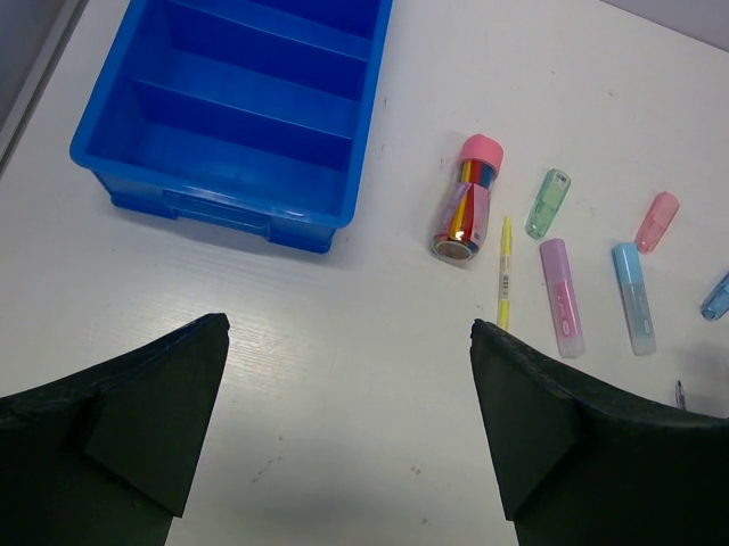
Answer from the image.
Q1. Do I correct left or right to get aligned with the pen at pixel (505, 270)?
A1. Right.

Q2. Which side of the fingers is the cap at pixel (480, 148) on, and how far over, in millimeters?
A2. 115 millimeters right.

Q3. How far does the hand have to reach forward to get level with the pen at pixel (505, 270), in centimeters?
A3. 20.5 centimeters.

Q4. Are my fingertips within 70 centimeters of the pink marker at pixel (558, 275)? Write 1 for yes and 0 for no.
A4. 1

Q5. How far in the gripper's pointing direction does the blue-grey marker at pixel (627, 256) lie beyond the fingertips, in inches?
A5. 9.3 inches.

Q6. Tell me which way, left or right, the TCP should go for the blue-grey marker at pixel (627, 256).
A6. Right.

